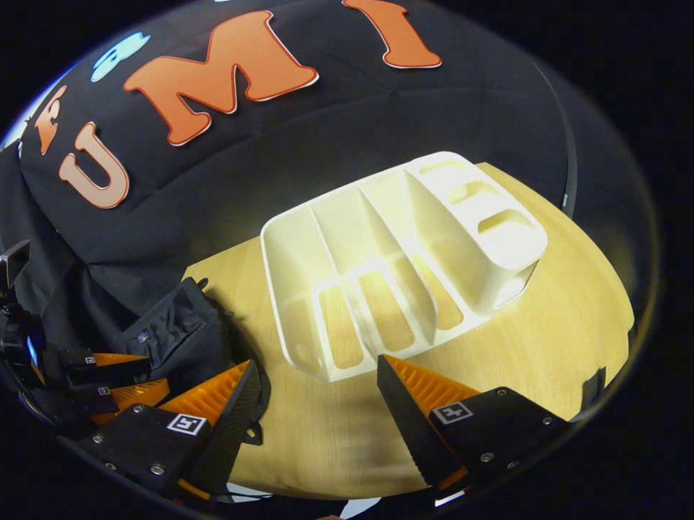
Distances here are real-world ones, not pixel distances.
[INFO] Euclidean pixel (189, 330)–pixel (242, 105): 50.9 cm
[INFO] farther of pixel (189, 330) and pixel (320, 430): pixel (189, 330)
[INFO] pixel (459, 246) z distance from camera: 28.1 cm
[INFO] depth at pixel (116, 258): 54.0 cm
